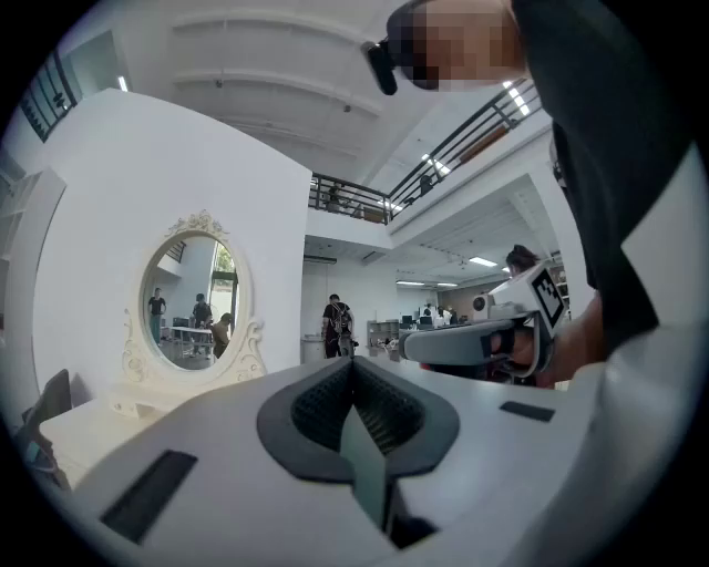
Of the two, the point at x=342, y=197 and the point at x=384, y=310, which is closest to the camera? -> I'd say the point at x=342, y=197.
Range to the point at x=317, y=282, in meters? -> About 3.68 m.
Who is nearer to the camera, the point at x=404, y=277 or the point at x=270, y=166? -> I'd say the point at x=270, y=166.
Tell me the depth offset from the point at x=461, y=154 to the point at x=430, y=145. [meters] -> 0.52 m farther.
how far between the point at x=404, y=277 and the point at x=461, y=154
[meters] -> About 3.55 m apart.
